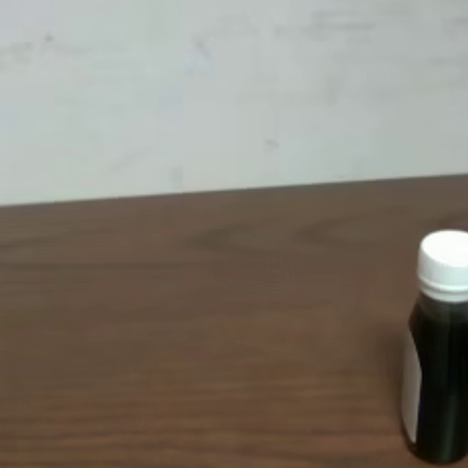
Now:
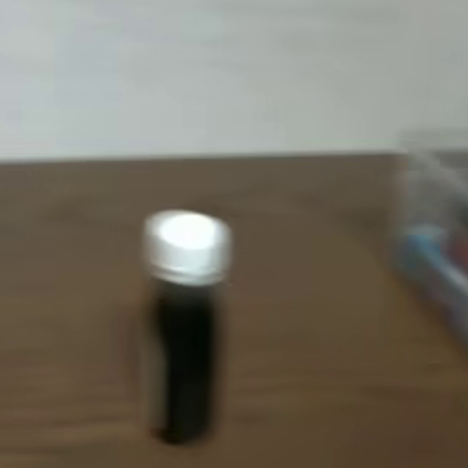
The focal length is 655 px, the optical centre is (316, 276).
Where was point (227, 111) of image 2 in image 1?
[467, 130]
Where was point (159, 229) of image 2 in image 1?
[428, 247]
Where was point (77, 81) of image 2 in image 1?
[326, 112]
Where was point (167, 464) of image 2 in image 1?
out of view
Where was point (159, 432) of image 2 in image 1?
[416, 449]
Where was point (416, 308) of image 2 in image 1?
out of view
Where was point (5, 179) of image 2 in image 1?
[263, 206]
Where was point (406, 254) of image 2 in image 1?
out of view
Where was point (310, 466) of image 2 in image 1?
out of view
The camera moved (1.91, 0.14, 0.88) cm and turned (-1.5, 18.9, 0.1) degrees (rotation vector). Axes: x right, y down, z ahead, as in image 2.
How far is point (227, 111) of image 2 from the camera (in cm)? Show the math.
Match in image 1: (467, 130)
Lens distortion: small
Corrected for the turn = (467, 130) rotated by (1.5, -18.9, -0.1) degrees = (248, 115)
Shift in x = 248 - 227 = 21 px
Pixels from centre = 248 - 316 = -68 px
Depth = (focal length * move right - pixels from centre * move ahead) / shift = (655 * 1.91 - (-68) * 0.88) / 21 = (1251.05 - (-59.84)) / 21 = 1310.89 / 21 = 62.4 cm
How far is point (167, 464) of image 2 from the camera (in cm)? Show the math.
Match in image 1: out of view, so can't triangulate
Depth by eye ≈ 31.5 cm
